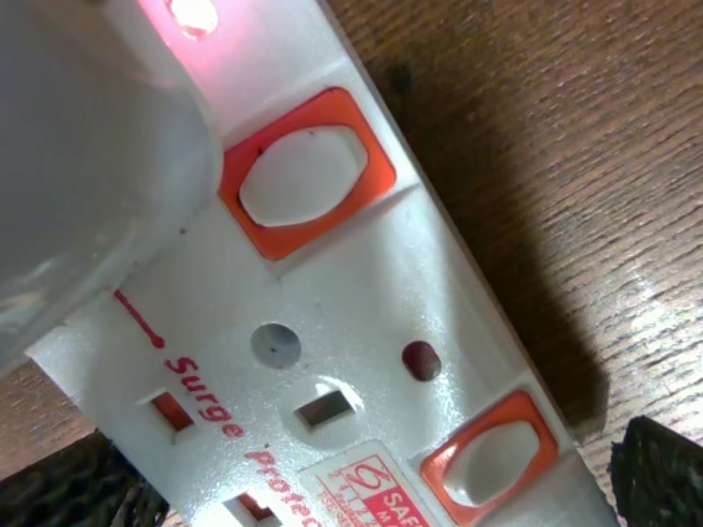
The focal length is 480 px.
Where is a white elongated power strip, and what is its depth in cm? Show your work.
Position in the image: (230, 365)
Edges: (98, 423), (447, 223)
Size in the image = √((447 − 98)² + (423 − 223)²) = 402 px
Real size ≈ 6.4 cm
Depth = focal length × real size ÷ size in the image = 480 × 6.4 ÷ 402 = 7.6 cm
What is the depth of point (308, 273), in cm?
6.5
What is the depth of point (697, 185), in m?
0.085
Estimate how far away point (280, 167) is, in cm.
6.1
